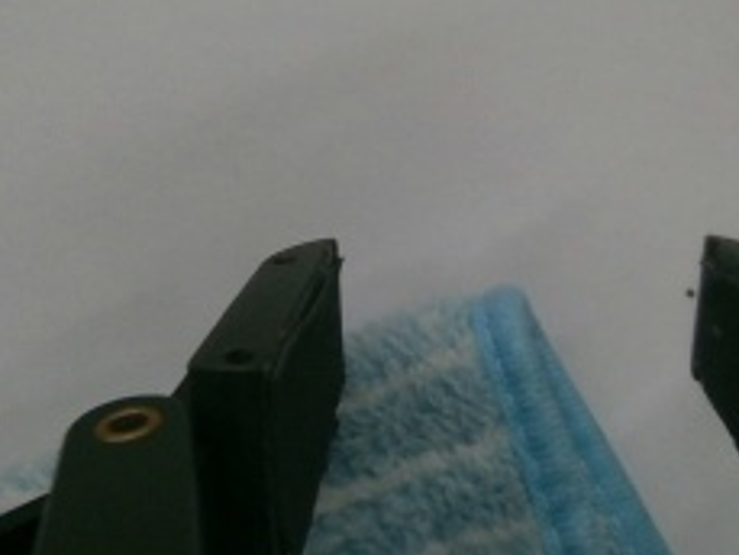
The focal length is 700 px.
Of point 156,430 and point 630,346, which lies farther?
point 630,346

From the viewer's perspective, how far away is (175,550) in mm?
56

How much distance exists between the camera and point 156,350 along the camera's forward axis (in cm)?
15.3

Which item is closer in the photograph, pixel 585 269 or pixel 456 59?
pixel 585 269

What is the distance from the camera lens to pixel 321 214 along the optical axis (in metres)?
0.167

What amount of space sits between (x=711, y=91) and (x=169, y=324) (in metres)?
0.151

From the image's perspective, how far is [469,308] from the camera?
0.153m

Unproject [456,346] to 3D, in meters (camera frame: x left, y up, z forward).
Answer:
(-0.018, -0.014, 0.141)

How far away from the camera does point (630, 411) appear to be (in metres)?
0.143

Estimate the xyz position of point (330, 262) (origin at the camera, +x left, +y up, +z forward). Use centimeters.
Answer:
(0.5, 0.2, 10.0)

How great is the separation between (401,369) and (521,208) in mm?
54

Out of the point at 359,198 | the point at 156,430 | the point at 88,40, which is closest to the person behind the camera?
the point at 156,430

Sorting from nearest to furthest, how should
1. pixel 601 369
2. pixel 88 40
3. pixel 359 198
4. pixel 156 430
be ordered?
pixel 156 430
pixel 601 369
pixel 359 198
pixel 88 40

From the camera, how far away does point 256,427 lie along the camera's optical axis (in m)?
0.073

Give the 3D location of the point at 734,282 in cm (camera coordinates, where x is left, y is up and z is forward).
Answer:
(-4.6, -0.1, 8.4)

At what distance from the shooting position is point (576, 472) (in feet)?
0.395

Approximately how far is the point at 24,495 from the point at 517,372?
0.091 meters

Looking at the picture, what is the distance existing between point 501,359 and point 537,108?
2.96 inches

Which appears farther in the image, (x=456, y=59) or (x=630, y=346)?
(x=456, y=59)

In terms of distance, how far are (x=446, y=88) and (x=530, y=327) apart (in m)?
0.070

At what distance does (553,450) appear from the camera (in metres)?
0.123

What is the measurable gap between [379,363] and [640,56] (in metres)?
0.118

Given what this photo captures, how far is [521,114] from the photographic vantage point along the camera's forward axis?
17.8 cm
